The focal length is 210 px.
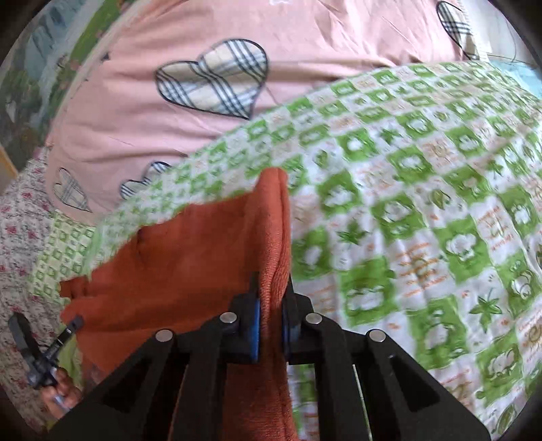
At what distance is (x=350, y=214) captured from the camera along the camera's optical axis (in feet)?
0.54

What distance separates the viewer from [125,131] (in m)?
0.32

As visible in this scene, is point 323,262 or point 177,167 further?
point 177,167

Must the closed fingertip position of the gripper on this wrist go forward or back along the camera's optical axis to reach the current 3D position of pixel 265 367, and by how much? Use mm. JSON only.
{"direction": "back", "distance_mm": 48}

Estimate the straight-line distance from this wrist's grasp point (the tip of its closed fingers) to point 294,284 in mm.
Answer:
41

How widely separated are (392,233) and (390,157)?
0.270 feet

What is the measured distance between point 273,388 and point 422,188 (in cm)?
17.5

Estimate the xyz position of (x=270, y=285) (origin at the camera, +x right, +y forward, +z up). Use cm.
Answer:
(0.1, 10.5, -3.1)

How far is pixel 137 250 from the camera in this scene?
11.74 inches

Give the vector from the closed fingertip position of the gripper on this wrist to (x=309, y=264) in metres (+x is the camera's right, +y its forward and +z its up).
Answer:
(0.032, 0.037, 0.004)

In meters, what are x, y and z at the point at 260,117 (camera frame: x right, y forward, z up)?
(-0.014, 0.331, 0.186)

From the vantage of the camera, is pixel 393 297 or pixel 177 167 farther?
pixel 177 167

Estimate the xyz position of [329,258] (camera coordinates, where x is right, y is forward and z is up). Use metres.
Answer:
(0.047, 0.158, -0.026)

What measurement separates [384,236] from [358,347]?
98 millimetres

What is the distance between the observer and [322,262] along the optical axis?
0.16 meters

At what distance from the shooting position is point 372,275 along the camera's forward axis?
0.425 ft

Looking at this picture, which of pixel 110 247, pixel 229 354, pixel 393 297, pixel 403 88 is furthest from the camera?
pixel 110 247

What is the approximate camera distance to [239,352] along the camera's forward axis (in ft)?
0.21

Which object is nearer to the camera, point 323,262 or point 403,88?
point 323,262

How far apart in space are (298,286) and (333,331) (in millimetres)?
92

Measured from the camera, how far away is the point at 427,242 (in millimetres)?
115

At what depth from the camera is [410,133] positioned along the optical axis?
167 millimetres

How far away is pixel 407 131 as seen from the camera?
0.17 meters

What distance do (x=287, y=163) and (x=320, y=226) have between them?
92mm

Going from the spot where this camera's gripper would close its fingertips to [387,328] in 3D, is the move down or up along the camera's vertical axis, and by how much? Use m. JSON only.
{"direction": "down", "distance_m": 0.028}

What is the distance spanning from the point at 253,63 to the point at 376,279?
33.9 centimetres

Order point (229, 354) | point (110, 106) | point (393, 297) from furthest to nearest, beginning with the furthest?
point (110, 106) > point (393, 297) > point (229, 354)
